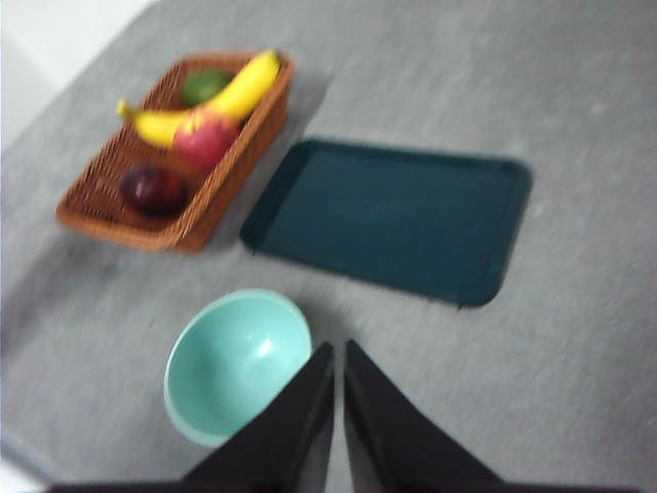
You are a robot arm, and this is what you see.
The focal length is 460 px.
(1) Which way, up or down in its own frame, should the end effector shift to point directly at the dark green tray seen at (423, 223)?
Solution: In the tool frame, the vertical direction toward the dark green tray seen at (423, 223) is down.
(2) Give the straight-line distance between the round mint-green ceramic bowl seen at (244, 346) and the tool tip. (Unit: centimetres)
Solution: The fingertips are 29.8 cm from the round mint-green ceramic bowl seen at (244, 346).
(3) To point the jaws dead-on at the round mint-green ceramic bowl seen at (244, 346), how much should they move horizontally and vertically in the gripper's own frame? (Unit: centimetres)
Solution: In the gripper frame, pointing the fingers straight at the round mint-green ceramic bowl seen at (244, 346) calls for a shift of 8.0 cm left and 15.6 cm down.
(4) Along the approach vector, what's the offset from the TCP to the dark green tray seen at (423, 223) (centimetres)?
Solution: About 30.9 cm.
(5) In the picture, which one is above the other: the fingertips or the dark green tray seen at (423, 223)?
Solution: In the picture, the dark green tray seen at (423, 223) is above the fingertips.
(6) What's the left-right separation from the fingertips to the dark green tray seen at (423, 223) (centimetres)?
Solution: 8.1 cm right to line up with the dark green tray seen at (423, 223).
